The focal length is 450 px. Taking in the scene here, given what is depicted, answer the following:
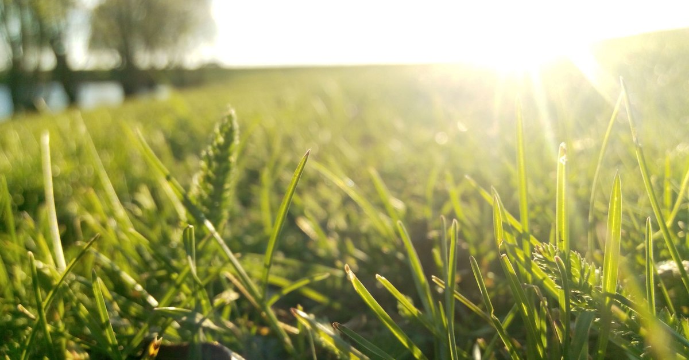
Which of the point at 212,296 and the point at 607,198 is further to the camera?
the point at 607,198

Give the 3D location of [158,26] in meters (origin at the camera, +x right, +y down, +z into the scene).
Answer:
(-11.97, -9.90, 29.14)

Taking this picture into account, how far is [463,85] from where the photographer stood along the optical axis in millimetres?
3896

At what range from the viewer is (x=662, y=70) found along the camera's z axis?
217cm

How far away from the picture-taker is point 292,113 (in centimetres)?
256

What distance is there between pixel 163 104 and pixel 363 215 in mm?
4159

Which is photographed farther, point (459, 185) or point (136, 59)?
point (136, 59)

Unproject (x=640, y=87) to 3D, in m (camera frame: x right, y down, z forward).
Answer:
(1.20, -0.38, 1.84)

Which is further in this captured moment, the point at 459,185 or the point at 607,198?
the point at 459,185

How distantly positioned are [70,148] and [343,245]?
1313 mm

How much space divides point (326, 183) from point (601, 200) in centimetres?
70

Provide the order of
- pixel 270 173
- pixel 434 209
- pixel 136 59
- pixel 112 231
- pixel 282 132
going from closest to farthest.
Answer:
pixel 112 231 → pixel 434 209 → pixel 270 173 → pixel 282 132 → pixel 136 59

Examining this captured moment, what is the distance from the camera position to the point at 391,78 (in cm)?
714

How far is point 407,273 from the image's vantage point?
0.80 metres

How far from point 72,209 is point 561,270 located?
107 cm

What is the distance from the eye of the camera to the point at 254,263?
2.88 ft

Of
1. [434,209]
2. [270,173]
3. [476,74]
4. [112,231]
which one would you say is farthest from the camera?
[476,74]

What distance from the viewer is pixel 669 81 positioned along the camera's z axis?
70.7 inches

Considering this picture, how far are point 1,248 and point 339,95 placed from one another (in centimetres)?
291

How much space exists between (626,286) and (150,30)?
32310 mm

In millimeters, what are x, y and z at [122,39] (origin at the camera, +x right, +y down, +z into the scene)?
(-13840, -8733, 28125)

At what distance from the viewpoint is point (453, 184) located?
1076mm

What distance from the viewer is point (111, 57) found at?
96.0 feet
